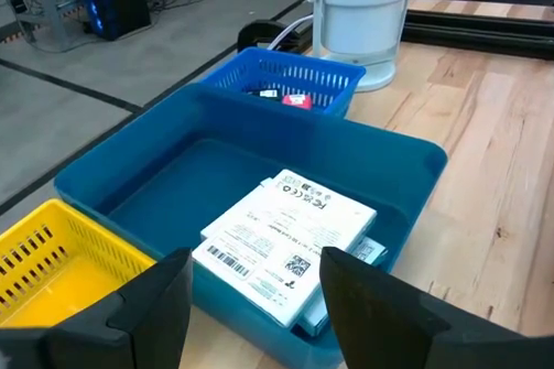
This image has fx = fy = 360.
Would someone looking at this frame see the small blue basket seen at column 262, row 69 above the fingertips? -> Yes.
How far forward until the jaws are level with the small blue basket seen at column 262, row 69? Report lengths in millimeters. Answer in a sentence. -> Along where the gripper points, the separation between its tips and the small blue basket seen at column 262, row 69 is 371 millimeters.
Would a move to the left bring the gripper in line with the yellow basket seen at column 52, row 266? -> Yes.
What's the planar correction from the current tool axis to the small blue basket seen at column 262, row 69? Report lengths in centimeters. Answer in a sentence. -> Aligning the claw with the small blue basket seen at column 262, row 69 in the end effector's frame takes 3.3 centimeters to the right and 5.8 centimeters up.
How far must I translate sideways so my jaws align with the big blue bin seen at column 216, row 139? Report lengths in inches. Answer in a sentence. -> Compared with the fingertips, the big blue bin seen at column 216, row 139 sits off to the side by 0.9 inches to the left.
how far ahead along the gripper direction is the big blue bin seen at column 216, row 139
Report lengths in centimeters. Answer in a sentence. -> Moving straight along its axis, the tool tip reaches the level of the big blue bin seen at column 216, row 139 after 30.3 centimeters.
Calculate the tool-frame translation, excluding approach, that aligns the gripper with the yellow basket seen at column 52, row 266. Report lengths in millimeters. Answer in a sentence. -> The alignment correction needed for the yellow basket seen at column 52, row 266 in the tool frame is 155 millimeters to the left and 95 millimeters down.
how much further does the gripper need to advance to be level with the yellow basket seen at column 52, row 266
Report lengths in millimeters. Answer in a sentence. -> In the gripper's forward direction, the gap from the tips to the yellow basket seen at column 52, row 266 measures 161 millimeters.
